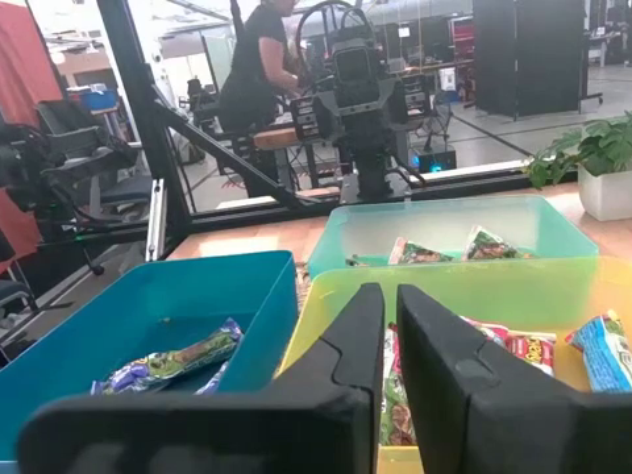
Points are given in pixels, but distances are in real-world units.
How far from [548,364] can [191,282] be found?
35.5 cm

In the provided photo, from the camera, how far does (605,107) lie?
11.529ft

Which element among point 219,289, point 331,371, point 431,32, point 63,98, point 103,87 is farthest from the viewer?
point 431,32

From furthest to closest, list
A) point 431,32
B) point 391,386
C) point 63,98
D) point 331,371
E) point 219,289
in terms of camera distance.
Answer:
point 431,32 > point 63,98 > point 219,289 > point 391,386 > point 331,371

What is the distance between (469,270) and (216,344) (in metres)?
0.23

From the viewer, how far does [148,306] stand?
48.2 cm

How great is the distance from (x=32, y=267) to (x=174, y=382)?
2.62 m

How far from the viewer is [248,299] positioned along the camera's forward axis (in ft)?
1.53

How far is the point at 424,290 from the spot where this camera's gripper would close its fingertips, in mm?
260

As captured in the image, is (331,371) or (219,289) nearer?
(331,371)

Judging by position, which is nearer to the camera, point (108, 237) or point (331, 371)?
point (331, 371)

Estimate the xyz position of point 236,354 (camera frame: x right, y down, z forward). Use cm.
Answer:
(-5.3, 7.9, 29.2)

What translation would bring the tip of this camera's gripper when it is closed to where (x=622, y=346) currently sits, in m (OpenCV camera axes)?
(0.195, 0.059, 0.173)

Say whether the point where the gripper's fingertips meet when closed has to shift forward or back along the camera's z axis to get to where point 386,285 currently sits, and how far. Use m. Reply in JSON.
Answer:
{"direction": "forward", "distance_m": 0.253}

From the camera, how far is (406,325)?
0.291ft

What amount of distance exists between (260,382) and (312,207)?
48.1 centimetres

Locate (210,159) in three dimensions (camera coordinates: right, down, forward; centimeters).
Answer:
(-19.7, -14.5, 82.6)

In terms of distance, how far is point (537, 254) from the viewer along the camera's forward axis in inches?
18.76

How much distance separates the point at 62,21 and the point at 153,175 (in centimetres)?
337.1

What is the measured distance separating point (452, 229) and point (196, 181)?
51.0 cm

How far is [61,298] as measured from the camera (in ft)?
8.05

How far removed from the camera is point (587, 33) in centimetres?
379.7

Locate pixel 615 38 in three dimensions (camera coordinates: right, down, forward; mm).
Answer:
(2839, -1882, 3768)

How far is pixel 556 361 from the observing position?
1.025 ft

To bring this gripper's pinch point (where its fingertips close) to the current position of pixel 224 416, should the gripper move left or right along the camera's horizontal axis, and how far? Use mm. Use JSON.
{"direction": "left", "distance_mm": 28}

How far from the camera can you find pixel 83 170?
0.87 m
